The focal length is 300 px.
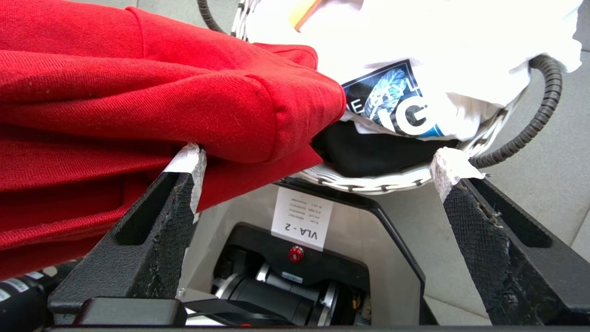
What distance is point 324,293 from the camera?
56.1cm

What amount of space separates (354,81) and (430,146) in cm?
13.0

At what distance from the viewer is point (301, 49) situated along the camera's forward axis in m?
0.38

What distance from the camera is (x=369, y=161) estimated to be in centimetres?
42.7

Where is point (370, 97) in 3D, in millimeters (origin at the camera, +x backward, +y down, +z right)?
(-376, -87, 92)

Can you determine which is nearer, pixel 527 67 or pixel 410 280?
pixel 527 67

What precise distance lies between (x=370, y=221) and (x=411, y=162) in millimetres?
144

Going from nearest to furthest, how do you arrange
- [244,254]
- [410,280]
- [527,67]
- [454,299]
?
[527,67]
[410,280]
[244,254]
[454,299]

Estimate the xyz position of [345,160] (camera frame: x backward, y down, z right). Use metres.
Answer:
(-0.436, -0.009, 0.069)

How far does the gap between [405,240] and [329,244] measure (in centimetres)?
29.1

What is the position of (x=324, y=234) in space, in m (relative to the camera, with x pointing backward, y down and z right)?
(-0.534, 0.120, 0.049)

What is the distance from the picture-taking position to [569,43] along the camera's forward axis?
29.7cm

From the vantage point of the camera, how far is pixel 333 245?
0.53m

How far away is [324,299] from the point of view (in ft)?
1.81

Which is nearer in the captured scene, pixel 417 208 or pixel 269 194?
pixel 269 194

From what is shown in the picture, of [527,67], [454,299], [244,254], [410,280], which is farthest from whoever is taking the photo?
[454,299]

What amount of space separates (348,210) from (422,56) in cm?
26.9

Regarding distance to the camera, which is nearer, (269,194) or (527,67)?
(527,67)

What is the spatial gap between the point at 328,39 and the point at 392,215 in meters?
0.48

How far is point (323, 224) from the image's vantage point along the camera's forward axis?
0.53 metres

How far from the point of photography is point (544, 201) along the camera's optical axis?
25.38 inches

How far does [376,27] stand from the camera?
376 mm
